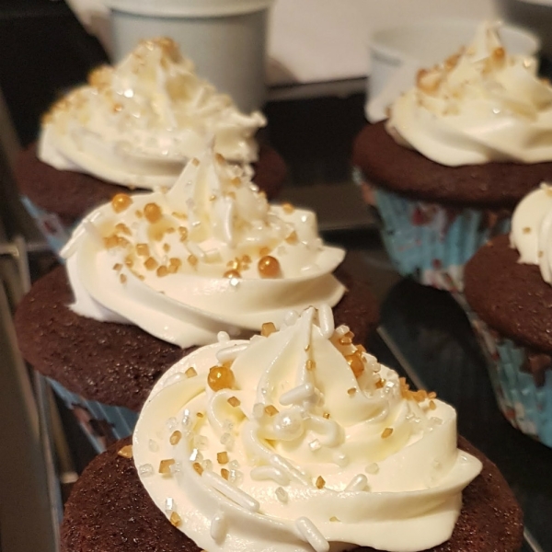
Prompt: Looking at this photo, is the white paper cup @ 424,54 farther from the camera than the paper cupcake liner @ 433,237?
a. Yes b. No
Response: a

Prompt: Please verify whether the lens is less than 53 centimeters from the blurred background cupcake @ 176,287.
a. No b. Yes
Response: b

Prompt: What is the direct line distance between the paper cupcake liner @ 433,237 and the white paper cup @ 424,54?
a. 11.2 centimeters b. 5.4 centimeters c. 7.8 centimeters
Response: a

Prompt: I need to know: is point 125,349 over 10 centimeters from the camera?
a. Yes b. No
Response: a

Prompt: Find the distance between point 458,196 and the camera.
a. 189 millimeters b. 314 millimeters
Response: b

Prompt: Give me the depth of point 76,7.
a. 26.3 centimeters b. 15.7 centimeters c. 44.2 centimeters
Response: c

